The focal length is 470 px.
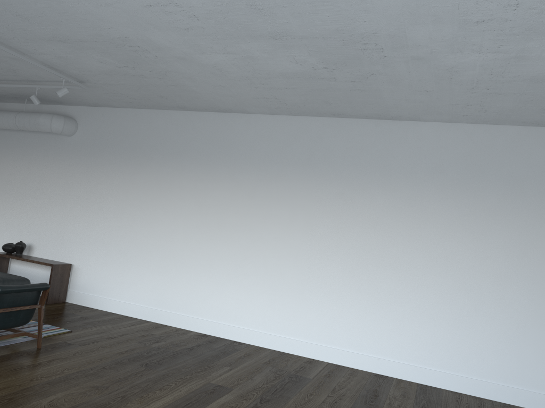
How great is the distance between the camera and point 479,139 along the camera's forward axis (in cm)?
576

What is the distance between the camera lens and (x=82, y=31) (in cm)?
452

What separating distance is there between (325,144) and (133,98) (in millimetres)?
2891

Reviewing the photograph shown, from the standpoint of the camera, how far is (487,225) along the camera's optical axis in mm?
5631

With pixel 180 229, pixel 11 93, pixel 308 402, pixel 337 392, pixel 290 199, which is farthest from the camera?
pixel 11 93

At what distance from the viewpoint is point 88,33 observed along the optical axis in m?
4.55

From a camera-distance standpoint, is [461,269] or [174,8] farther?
[461,269]

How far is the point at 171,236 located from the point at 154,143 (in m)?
1.50

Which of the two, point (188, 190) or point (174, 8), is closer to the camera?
point (174, 8)

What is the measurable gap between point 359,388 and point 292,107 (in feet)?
11.6

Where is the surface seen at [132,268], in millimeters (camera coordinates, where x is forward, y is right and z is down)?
(7252, -2155, 985)

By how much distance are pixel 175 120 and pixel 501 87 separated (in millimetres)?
4608

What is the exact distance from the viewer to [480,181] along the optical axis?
5707mm

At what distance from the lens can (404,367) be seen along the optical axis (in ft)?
18.9

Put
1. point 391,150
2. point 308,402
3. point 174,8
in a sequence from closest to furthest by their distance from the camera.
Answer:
point 174,8 < point 308,402 < point 391,150

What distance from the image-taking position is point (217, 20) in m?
3.88

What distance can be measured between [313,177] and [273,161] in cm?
63

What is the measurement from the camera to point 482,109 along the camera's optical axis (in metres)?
5.21

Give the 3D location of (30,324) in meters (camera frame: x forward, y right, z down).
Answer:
(5.88, -3.01, 1.51)

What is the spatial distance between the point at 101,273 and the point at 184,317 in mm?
1635

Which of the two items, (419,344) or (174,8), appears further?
(419,344)

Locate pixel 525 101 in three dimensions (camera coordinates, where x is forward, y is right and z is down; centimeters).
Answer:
(476, 255, -104)

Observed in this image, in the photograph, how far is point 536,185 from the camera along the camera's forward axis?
5.50 meters
